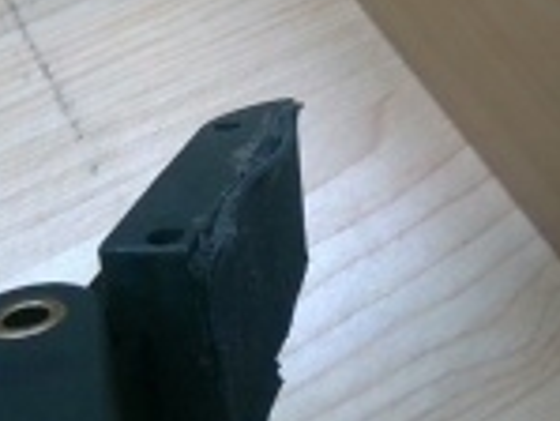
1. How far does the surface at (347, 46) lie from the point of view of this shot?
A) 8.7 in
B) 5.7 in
A)
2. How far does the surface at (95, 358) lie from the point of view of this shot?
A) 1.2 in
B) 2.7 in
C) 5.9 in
B)
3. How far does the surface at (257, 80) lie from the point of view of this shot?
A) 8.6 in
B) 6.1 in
A)
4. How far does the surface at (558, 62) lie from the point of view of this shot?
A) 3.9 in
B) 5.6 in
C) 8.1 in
B)
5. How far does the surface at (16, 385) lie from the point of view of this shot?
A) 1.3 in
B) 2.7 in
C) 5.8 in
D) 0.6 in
B)
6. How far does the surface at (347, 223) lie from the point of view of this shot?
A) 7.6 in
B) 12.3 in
A)
